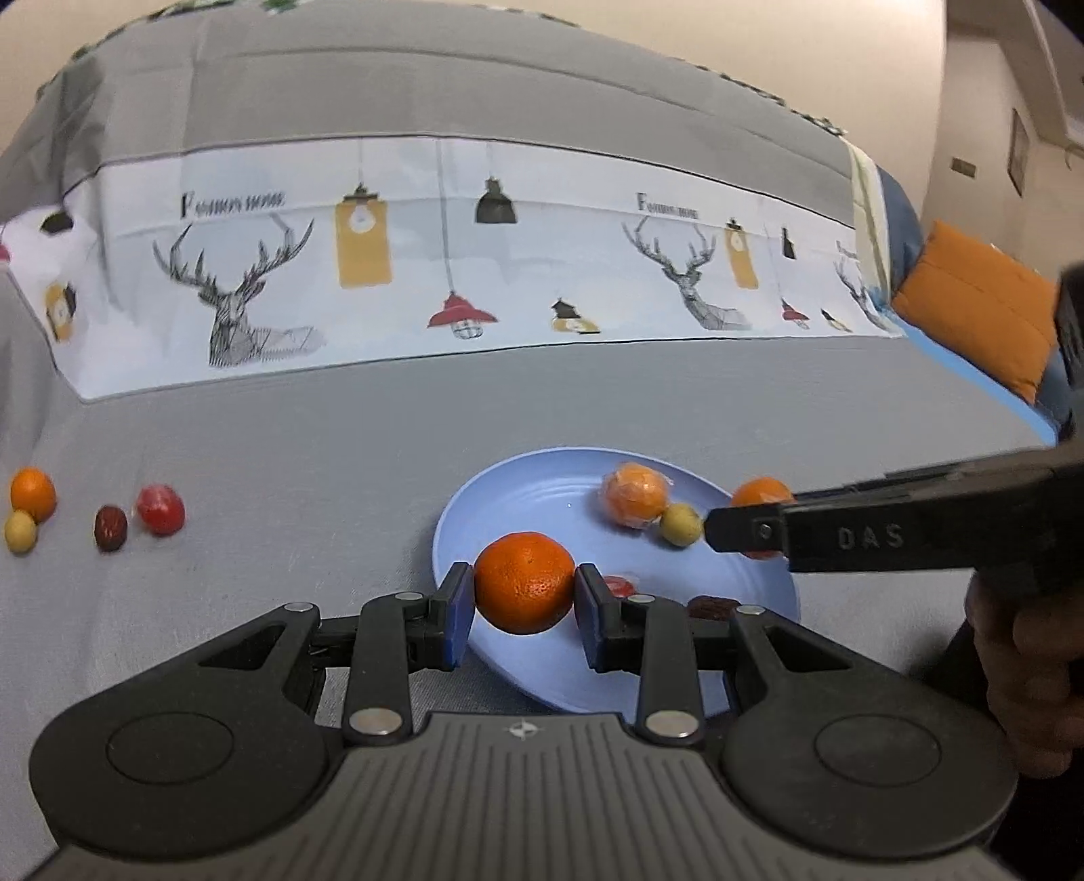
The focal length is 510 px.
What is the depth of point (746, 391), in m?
0.527
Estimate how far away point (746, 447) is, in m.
0.423
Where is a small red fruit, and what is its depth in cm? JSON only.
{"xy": [160, 506], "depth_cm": 23.8}
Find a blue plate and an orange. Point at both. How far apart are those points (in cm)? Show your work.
Blue plate: pixel (547, 490), depth ≈ 32.4 cm
Orange: pixel (525, 573), depth ≈ 15.1 cm
Offset across the image ≈ 1.8 cm
Depth offset = 32.4 - 15.1 = 17.3 cm
Straight-line distance = √(offset across the image² + depth offset²) = √(1.8² + 17.3²) = 17.4 cm
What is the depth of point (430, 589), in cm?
25.4
